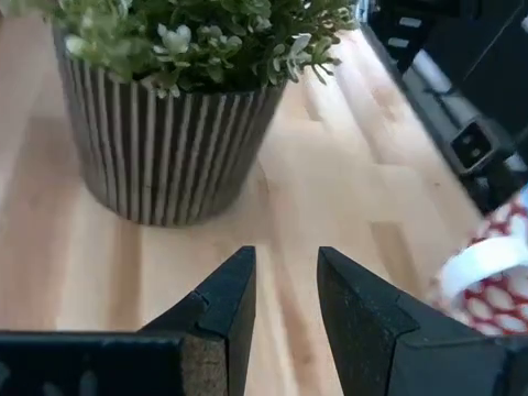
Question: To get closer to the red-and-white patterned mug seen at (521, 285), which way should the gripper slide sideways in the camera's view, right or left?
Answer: right

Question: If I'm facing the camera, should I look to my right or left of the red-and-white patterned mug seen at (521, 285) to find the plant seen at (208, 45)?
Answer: right

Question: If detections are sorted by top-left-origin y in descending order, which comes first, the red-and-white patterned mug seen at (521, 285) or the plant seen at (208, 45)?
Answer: the red-and-white patterned mug

